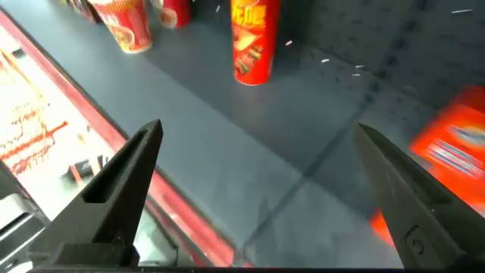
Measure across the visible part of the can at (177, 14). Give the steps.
Actual size ≈ 6.4 cm
Opposite edges: (157, 14), (189, 14)
Apparent size = 189 − 157 = 32 px
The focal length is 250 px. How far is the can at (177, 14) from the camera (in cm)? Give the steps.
Distance = focal length × actual size ÷ apparent size = 250 × 6.4 ÷ 32 = 50.0 cm
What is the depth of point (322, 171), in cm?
30.8
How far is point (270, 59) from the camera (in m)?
0.374
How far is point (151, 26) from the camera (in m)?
0.508
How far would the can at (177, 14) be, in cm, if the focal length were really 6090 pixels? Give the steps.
Distance = focal length × actual size ÷ apparent size = 6090 × 6.4 ÷ 32 = 1218.0 cm
